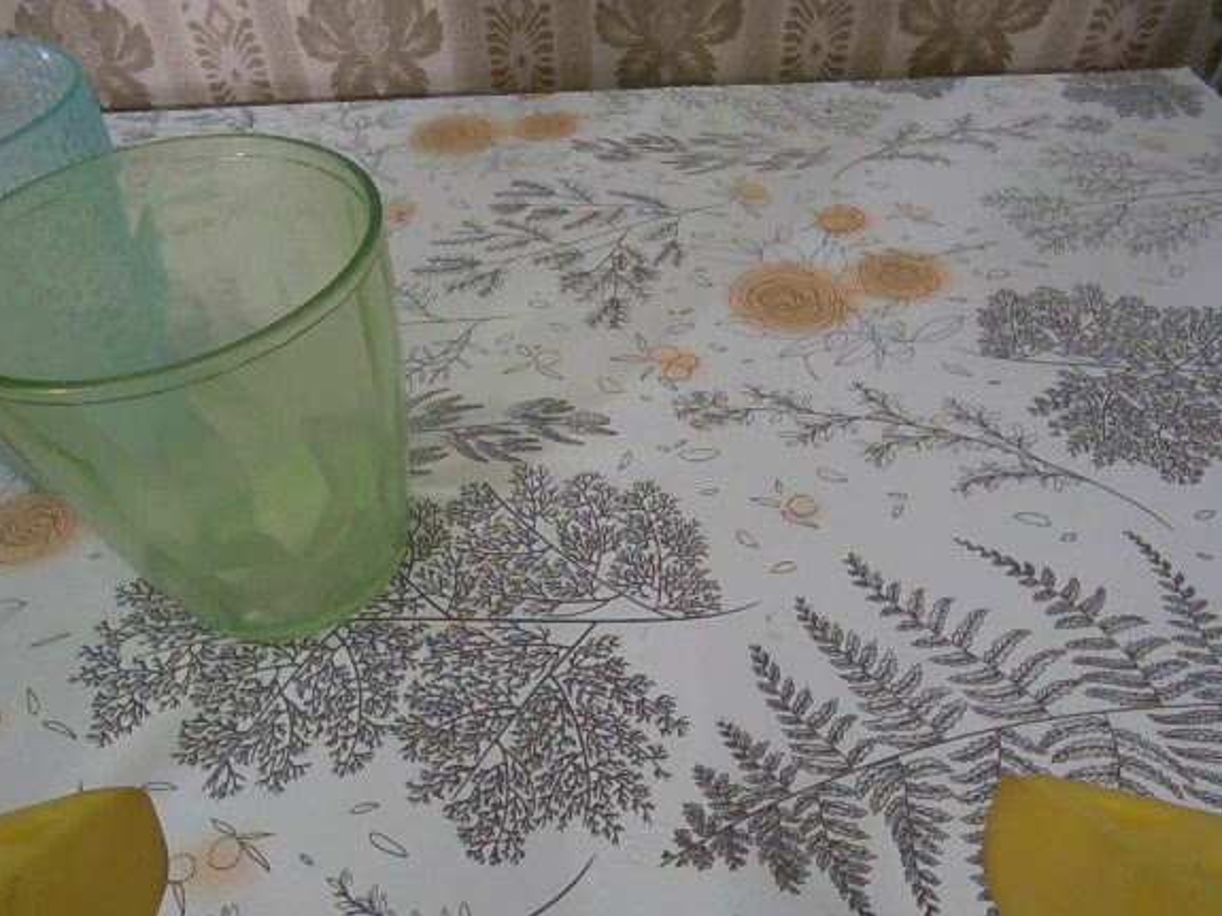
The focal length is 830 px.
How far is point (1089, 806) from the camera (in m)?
0.080
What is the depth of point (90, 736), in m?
0.186
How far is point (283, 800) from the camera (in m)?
0.175
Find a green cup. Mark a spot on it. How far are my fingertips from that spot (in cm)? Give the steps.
Where the fingertips would meet: at (575, 825), depth: about 9.3 cm
Green cup: at (179, 372), depth: about 12.7 cm
Ahead = object depth - fingertip depth = 12.7 - 9.3 = 3.4 cm
Right of the fingertips: about -6.1 cm
Down from the fingertips: about -5.7 cm
Distance = sqrt(ahead^2 + right^2 + down^2) = sqrt(3.4^2 + (-6.1)^2 + (-5.7)^2) = 9.0 cm
